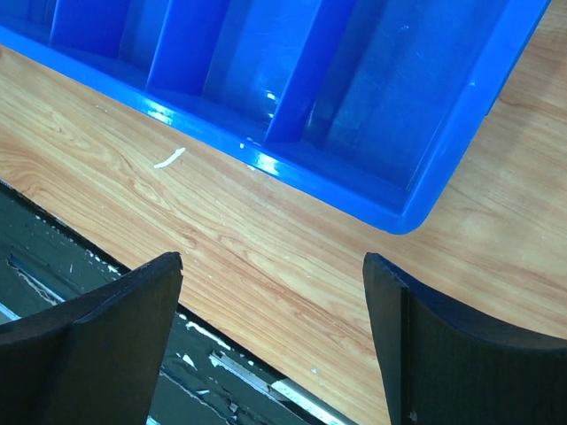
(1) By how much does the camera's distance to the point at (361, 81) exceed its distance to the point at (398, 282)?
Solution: 13.5 centimetres
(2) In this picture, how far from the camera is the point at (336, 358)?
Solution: 28.7 centimetres
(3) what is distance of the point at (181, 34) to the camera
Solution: 23.1 centimetres
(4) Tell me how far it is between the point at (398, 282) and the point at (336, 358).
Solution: 20.2 centimetres
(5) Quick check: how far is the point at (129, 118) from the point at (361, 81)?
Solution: 18.9 centimetres
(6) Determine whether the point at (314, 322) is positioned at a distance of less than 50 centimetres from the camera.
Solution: yes
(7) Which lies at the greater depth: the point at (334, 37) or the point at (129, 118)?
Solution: the point at (129, 118)
